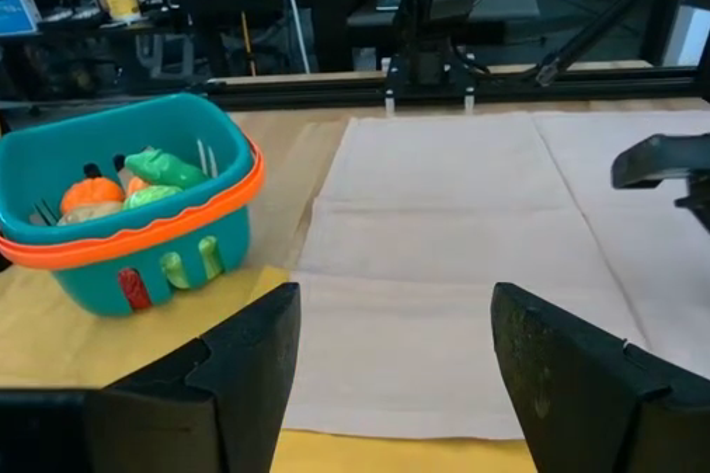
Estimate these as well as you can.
The lateral shift required before the jaws line up with the orange toy pumpkin at [93, 191] is 25 cm left.
Measured sideways from the fingers, the position of the green toy vegetable at [155, 164] is 17 cm left.
